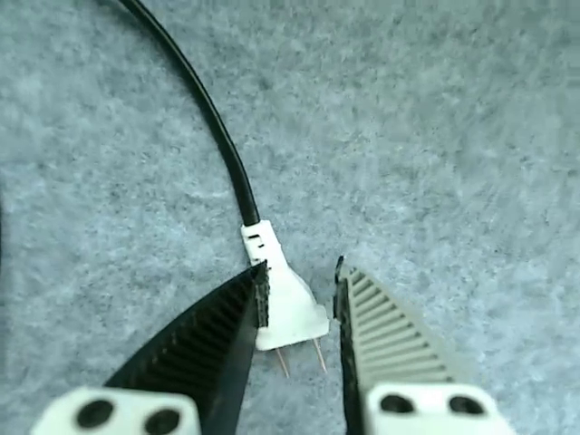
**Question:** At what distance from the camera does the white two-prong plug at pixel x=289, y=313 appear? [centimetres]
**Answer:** 13.4 centimetres

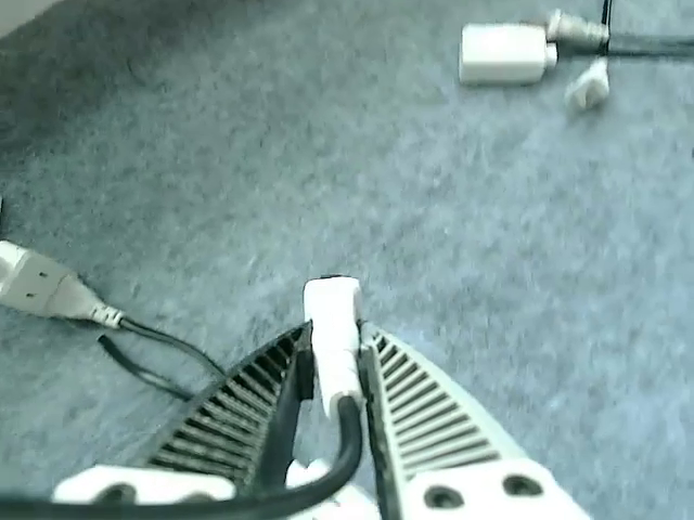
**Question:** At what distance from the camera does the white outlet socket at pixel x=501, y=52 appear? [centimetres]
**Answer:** 29.5 centimetres

